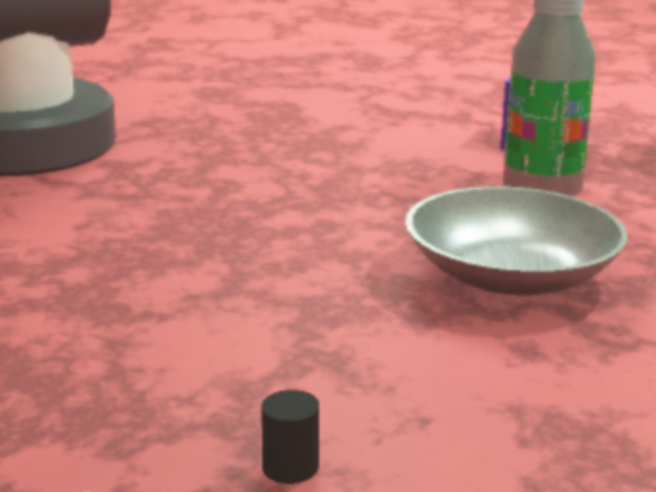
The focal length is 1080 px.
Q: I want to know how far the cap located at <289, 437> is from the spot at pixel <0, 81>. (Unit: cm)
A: 39.1
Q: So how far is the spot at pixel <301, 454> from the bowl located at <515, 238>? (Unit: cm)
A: 24.1
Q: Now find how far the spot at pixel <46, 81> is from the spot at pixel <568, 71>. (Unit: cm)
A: 32.6
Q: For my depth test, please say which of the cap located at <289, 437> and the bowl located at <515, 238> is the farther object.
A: bowl
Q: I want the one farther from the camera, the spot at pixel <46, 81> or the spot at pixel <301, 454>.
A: spot at pixel <46, 81>
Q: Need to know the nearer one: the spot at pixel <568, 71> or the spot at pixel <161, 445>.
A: spot at pixel <161, 445>
